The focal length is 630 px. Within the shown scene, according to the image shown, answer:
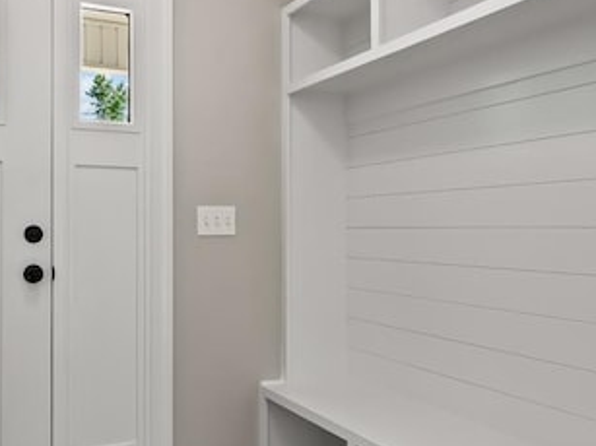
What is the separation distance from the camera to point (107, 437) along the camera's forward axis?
2186mm

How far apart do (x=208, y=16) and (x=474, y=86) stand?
102 cm

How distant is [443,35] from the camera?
6.03 feet

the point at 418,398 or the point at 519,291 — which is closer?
the point at 519,291

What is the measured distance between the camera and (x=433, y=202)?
2.26 m

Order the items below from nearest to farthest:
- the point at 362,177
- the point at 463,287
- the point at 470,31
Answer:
the point at 470,31 → the point at 463,287 → the point at 362,177

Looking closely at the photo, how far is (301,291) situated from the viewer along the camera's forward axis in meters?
2.57

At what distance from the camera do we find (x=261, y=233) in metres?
2.54

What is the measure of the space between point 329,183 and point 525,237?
89cm

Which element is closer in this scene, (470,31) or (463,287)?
(470,31)

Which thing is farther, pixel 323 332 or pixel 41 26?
pixel 323 332

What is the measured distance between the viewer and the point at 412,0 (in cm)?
210

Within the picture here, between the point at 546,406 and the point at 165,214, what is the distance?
4.41 feet

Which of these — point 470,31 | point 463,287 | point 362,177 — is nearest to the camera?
point 470,31

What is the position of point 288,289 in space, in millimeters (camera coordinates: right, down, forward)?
(-49, 266, 2540)

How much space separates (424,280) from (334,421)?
0.59m

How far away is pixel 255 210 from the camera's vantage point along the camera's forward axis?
2525 mm

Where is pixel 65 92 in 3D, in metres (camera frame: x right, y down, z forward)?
(-0.81, -0.46, 2.09)

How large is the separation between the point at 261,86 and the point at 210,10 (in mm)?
353

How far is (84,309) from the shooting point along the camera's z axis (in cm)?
214

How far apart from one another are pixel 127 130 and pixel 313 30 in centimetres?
90

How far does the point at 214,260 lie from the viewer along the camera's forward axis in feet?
7.96

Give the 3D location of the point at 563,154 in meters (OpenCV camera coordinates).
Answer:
(0.71, -0.19, 1.85)
